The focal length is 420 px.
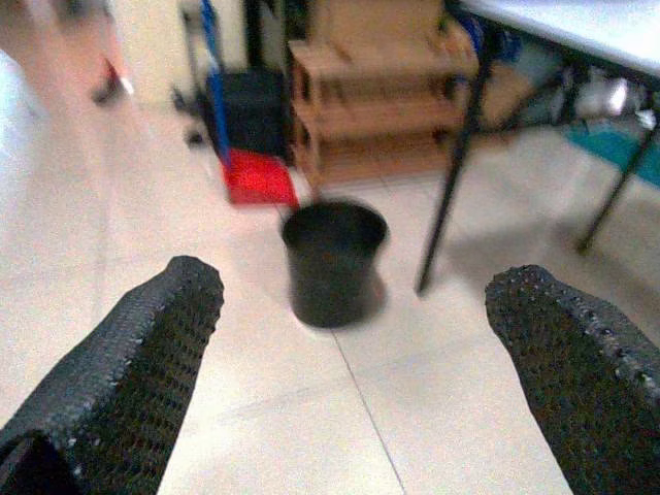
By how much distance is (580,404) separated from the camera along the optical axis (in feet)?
0.24

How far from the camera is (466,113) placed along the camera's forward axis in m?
0.81

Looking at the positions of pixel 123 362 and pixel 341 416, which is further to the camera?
pixel 341 416

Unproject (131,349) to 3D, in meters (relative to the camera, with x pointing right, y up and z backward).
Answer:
(-0.031, -0.016, -0.064)

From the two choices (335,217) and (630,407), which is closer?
(630,407)

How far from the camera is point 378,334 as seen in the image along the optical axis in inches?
39.52

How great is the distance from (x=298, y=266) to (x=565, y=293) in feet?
2.74

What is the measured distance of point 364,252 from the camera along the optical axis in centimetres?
109.4

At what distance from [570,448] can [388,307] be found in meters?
1.01

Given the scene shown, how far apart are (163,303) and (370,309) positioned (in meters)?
1.01

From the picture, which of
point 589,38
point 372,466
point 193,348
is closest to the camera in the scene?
point 193,348

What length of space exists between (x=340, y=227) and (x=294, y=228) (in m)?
0.14

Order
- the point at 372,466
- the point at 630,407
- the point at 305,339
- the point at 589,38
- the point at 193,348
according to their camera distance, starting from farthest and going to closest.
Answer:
the point at 305,339
the point at 372,466
the point at 589,38
the point at 193,348
the point at 630,407

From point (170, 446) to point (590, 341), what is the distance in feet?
0.25

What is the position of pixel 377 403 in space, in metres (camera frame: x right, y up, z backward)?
(0.097, -0.336, -0.869)

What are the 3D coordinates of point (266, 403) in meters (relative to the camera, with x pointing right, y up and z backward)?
(-0.135, -0.331, -0.855)

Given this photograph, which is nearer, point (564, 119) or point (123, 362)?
point (123, 362)

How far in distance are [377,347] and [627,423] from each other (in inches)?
37.01

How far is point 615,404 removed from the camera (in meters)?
0.06

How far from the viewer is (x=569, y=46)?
0.58 meters

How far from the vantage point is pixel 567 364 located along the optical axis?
75 mm

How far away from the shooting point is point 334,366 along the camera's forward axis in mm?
930

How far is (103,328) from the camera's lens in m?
0.08
